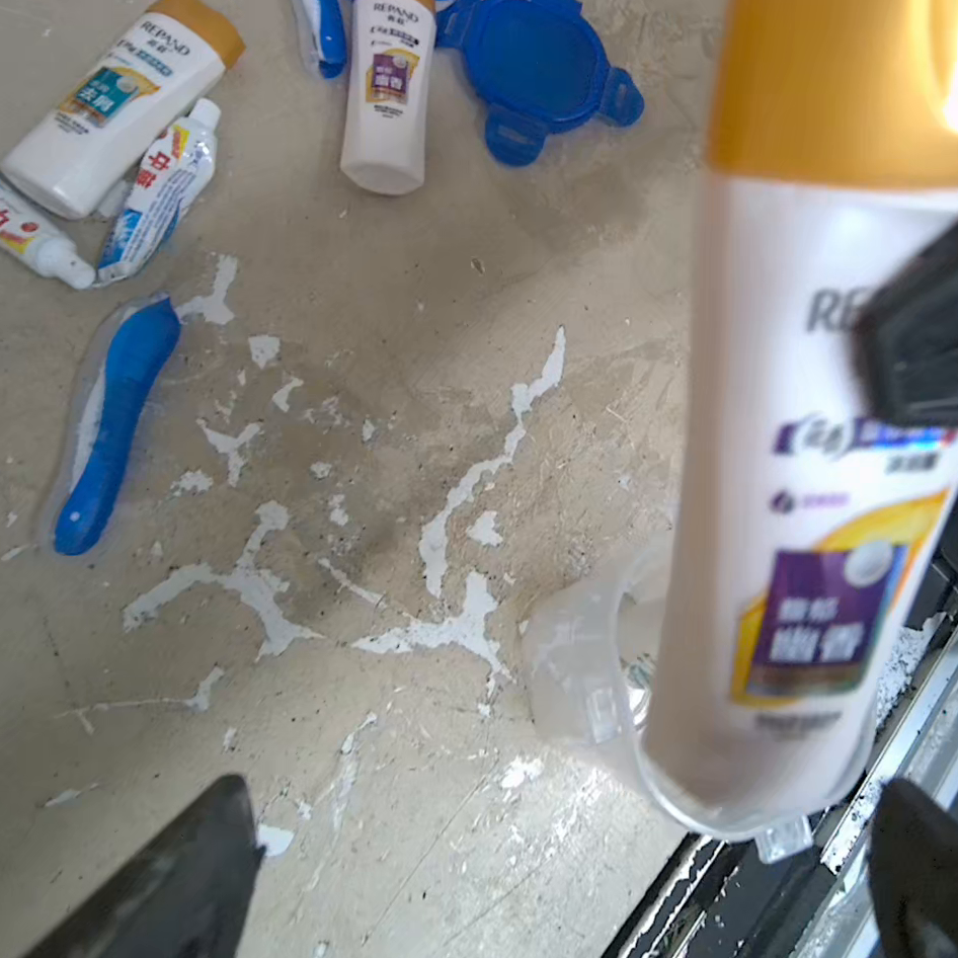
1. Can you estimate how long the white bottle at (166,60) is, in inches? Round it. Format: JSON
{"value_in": 5}
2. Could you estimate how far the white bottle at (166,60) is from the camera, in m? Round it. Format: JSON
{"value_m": 0.31}
